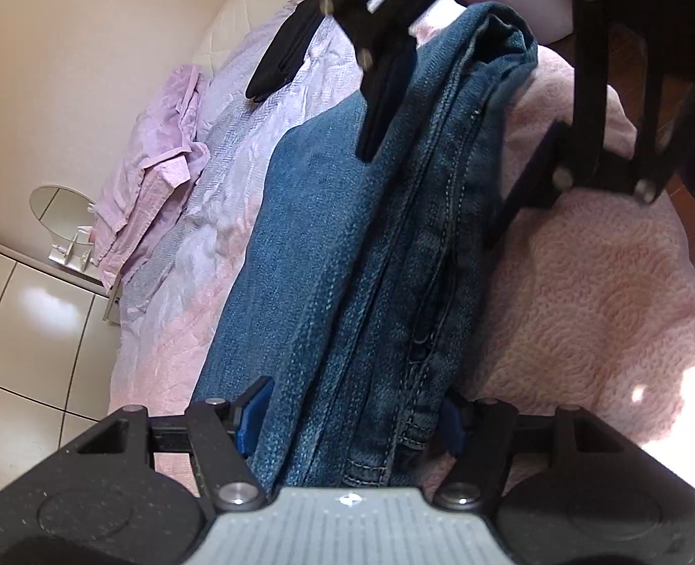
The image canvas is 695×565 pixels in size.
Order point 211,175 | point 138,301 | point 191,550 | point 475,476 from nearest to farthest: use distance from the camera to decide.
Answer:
point 191,550 < point 475,476 < point 211,175 < point 138,301

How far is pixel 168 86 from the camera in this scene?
1107 mm

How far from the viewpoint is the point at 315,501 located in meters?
0.059

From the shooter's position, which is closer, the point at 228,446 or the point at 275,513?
the point at 275,513

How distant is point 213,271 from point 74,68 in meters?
1.457

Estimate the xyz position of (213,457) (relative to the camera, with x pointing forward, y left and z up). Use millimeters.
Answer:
(72, 29, -37)

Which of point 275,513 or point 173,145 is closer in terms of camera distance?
point 275,513

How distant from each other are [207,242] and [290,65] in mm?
407

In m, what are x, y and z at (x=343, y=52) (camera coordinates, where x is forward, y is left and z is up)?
(0.436, 0.006, 0.305)

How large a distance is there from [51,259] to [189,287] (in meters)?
2.335

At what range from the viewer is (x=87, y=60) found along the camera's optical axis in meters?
1.159

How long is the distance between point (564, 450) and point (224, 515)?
0.070 m

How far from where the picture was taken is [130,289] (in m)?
1.362

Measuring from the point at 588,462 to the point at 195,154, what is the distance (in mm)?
1152

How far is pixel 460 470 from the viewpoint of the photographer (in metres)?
0.067

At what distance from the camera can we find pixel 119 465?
60 millimetres

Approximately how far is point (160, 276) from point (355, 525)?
120.5 centimetres

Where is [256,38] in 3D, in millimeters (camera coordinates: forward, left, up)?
(1003, 292, 779)

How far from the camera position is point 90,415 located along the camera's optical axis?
6.513 feet

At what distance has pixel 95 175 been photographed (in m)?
1.638

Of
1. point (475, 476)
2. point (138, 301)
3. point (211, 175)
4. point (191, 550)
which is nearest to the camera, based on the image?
point (191, 550)

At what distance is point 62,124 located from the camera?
4.511ft

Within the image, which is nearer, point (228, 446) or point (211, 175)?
point (228, 446)
